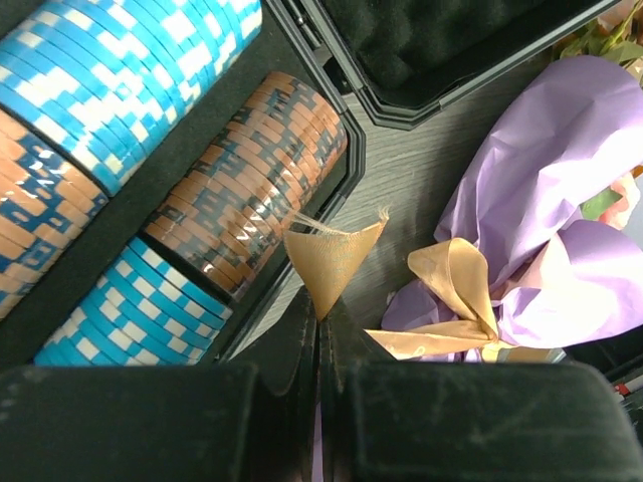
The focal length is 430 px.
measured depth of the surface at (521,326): 26.5 centimeters
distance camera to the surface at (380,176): 26.5 centimeters
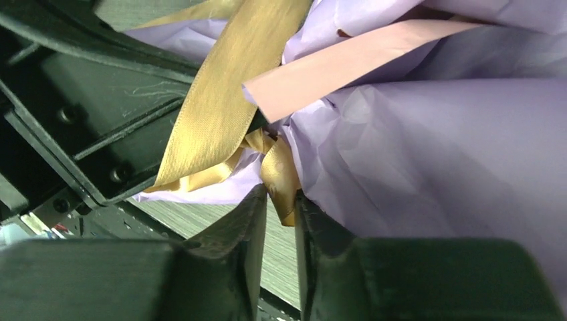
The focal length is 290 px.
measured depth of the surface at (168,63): 11.3 centimeters
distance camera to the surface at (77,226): 38.9 centimeters
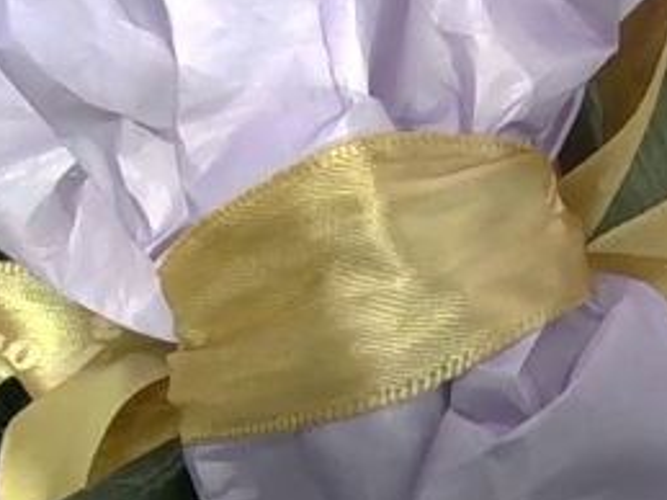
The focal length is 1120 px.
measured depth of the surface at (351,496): 10.8 centimeters
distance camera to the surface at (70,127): 12.7 centimeters
